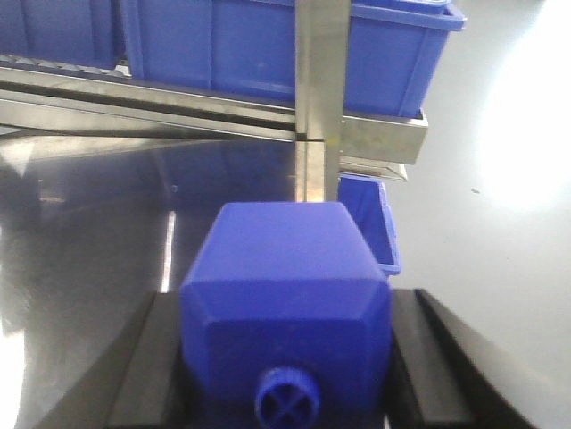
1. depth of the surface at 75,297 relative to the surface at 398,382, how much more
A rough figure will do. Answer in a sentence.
The surface at 75,297 sits 316 millimetres further back.
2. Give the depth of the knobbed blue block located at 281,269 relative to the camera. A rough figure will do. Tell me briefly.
84 millimetres.
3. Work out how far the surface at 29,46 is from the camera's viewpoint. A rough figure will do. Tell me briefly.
698 millimetres, roughly.
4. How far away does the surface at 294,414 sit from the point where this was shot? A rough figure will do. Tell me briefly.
79 millimetres.
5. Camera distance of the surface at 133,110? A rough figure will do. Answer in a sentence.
The camera is 650 millimetres from the surface at 133,110.
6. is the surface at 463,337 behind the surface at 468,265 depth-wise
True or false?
False
